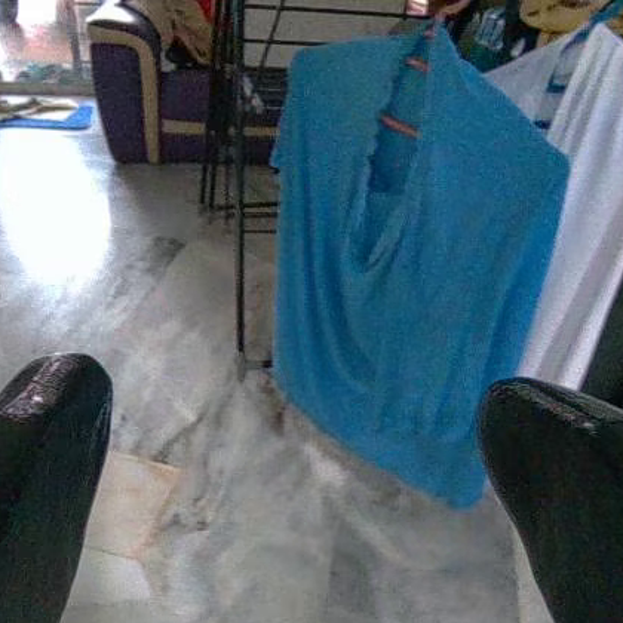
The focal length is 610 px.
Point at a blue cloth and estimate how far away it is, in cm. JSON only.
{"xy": [416, 245], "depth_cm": 75.1}
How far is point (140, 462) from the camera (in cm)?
111.5
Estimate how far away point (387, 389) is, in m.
0.859
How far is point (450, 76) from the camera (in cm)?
64.8
